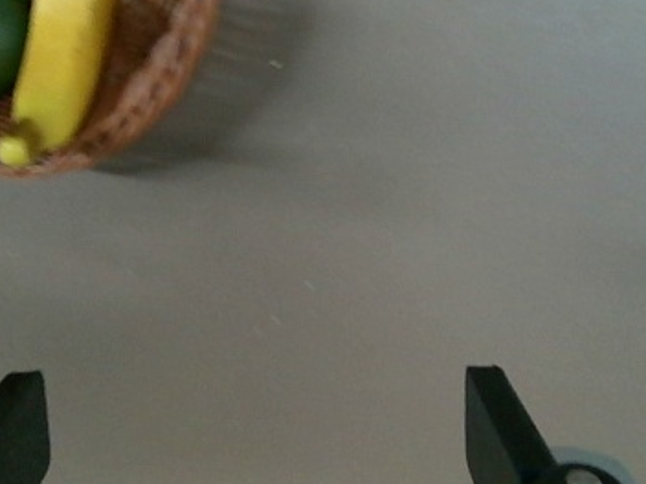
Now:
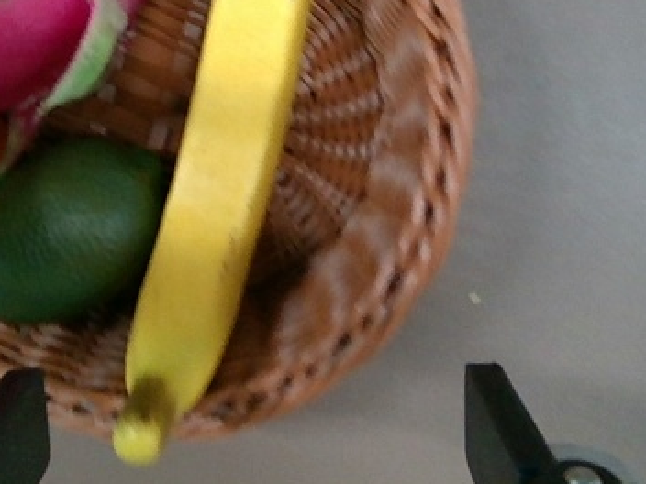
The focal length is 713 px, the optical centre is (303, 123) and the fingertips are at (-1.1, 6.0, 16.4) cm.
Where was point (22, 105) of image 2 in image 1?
out of view
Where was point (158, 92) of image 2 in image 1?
out of view
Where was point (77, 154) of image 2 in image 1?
out of view
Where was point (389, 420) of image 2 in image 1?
[227, 161]
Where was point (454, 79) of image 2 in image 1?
out of view
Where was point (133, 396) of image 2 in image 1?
[10, 130]
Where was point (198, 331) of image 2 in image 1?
[60, 93]
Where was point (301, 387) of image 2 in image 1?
[135, 125]
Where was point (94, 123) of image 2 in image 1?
out of view
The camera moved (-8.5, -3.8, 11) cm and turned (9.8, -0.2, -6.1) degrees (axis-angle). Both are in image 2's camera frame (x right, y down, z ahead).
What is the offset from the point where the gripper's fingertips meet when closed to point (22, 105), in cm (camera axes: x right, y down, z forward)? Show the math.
Same point in image 1: out of view, so can't triangulate
Depth by eye ~ 26.6 cm
Right of the camera = (x - centre x) * depth / focal length = (22 - 303) * 26.6 / 713 = -10.5 cm
Down from the camera = (y - centre y) * depth / focal length = (105 - 123) * 26.6 / 713 = -0.7 cm
Offset = (right, down, depth) - fingertips = (-10.5, -0.7, 26.6) - (-1.1, 6.0, 16.4) = (-9.4, -6.7, 10.2) cm
Between the fingers? no
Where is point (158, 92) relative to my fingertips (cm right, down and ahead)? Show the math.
Same point in image 1: out of view, so can't triangulate
Depth by eye ~ 31.2 cm
Right of the camera = (x - centre x) * depth / focal length = (158 - 303) * 31.2 / 713 = -6.3 cm
Down from the camera = (y - centre y) * depth / focal length = (92 - 123) * 31.2 / 713 = -1.4 cm
Offset = (right, down, depth) - fingertips = (-6.3, -1.4, 31.2) - (-1.1, 6.0, 16.4) = (-5.2, -7.4, 14.8) cm
Between the fingers? no
